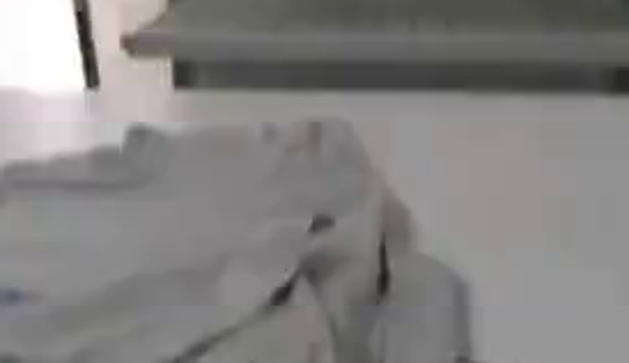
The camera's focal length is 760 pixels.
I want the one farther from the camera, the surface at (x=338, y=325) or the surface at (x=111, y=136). surface at (x=111, y=136)
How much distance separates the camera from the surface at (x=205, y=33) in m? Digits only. 1.263
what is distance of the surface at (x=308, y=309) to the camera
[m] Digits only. 0.333
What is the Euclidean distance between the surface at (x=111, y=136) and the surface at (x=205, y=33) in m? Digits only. 0.673
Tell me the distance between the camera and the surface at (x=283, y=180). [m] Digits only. 0.504
